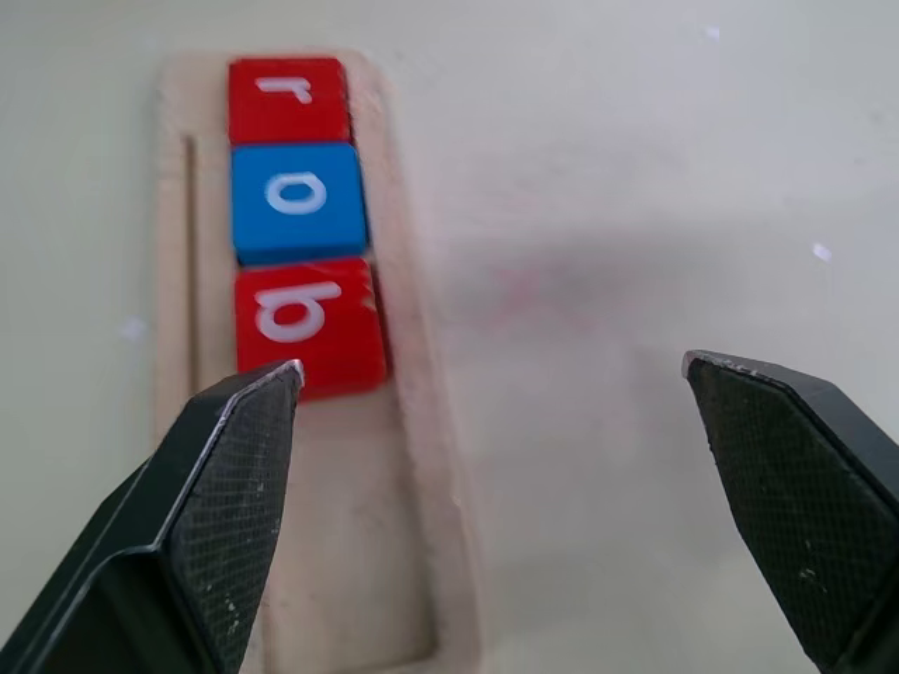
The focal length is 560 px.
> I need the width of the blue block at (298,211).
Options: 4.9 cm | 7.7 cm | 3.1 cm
3.1 cm
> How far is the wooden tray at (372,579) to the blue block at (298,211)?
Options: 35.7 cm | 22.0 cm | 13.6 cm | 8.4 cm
8.4 cm
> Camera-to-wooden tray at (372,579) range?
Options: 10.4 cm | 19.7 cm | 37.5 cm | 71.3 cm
10.4 cm
